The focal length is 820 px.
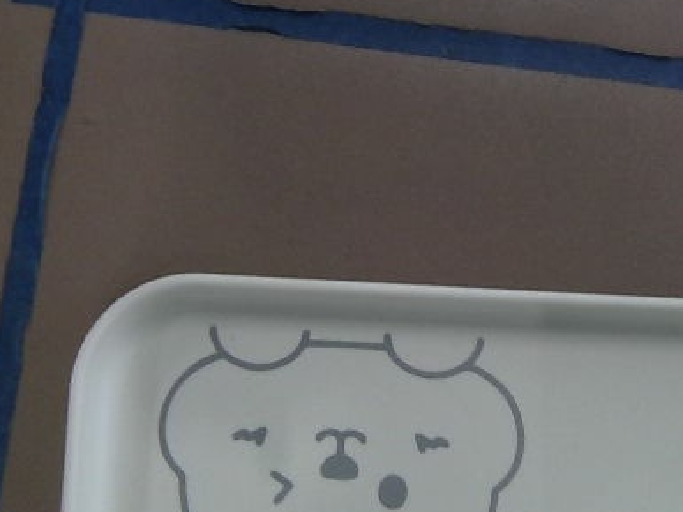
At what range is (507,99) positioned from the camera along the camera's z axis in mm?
238

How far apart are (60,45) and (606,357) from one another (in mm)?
184

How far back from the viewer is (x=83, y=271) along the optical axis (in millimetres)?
245

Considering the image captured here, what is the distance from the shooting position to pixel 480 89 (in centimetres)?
23.9

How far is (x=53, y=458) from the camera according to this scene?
0.790 ft

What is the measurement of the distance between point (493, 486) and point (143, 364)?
105mm

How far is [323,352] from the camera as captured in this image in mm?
235

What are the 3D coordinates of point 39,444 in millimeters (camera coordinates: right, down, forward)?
(-86, 54, 241)

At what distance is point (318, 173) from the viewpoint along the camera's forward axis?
24.1 centimetres

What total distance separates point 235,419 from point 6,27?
0.135 m

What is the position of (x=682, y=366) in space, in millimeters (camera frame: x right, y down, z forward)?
(97, 32, 226)

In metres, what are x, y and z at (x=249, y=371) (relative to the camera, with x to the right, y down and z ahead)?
(-0.026, 0.033, 0.236)

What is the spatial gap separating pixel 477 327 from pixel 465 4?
0.315 ft

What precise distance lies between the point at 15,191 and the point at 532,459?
0.554ft

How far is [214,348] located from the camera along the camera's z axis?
0.237 meters

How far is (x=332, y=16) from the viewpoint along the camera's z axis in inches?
9.61

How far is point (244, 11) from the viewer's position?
9.70 inches

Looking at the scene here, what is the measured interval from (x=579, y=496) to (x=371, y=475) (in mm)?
59
